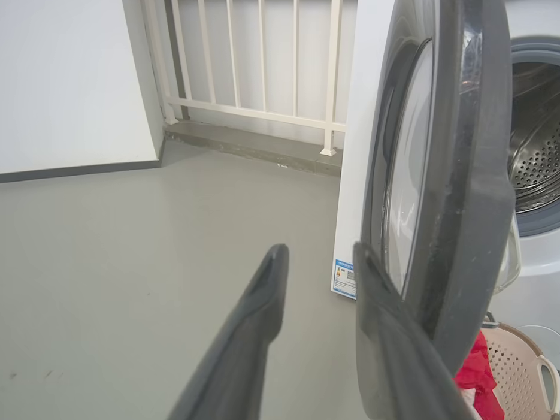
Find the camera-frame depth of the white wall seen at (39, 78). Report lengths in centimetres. approx. 146.0 cm
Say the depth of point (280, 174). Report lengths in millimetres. approx. 1641 mm
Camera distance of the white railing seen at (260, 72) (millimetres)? approx. 1679 mm
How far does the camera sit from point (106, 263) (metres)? approx. 1.014 m
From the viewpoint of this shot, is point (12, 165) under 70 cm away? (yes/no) no
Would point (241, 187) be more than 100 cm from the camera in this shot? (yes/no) yes
